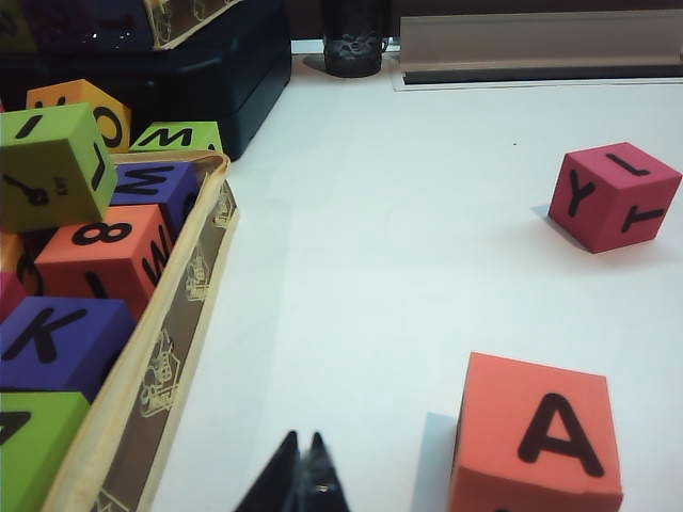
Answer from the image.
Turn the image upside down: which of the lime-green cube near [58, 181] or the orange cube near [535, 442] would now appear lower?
the lime-green cube
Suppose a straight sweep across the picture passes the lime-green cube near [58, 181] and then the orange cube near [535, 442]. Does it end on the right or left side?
right
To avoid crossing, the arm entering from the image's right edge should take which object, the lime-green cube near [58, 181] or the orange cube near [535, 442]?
the orange cube
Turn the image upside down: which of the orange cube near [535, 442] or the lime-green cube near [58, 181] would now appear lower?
the lime-green cube
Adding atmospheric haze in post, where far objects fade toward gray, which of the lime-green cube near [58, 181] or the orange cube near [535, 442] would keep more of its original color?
the orange cube
